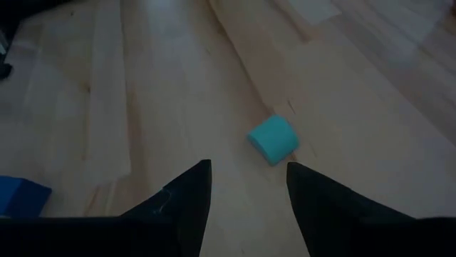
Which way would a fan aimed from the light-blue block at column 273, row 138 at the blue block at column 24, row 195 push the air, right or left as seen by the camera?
left
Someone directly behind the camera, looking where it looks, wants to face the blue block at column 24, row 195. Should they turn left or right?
left
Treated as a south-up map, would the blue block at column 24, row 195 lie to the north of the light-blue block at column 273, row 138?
yes
